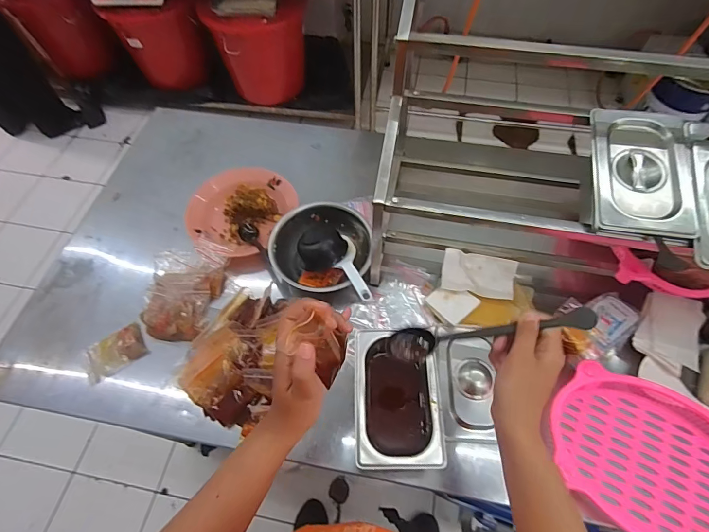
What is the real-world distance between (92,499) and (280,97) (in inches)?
74.55

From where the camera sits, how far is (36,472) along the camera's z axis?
4.317ft

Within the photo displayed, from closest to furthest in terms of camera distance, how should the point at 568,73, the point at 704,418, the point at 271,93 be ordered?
the point at 704,418
the point at 271,93
the point at 568,73

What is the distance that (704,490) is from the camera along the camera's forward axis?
530 mm

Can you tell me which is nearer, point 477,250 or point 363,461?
point 363,461

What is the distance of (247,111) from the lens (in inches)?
81.21

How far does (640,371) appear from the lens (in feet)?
1.981

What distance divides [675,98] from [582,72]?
0.523 meters

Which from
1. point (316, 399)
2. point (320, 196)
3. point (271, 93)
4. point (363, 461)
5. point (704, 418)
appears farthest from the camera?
point (271, 93)

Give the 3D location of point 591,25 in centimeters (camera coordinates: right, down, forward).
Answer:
(128.6, -131.0, 210.6)

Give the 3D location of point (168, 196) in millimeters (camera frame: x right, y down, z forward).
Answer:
(-386, -145, 806)

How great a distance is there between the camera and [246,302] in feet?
2.172

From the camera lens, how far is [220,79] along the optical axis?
210.7 centimetres

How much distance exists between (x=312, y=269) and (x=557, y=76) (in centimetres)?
230.0

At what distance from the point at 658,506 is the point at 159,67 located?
238.8cm

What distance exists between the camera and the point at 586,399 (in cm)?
59.1

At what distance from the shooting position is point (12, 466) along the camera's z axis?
1330mm

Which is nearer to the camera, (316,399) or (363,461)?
(316,399)

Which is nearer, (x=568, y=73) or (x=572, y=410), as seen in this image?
(x=572, y=410)

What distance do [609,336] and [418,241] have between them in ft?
1.114

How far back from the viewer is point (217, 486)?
0.369 metres

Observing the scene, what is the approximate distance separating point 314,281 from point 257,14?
5.243 feet

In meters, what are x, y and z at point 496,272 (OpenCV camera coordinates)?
(0.245, 0.011, 0.670)
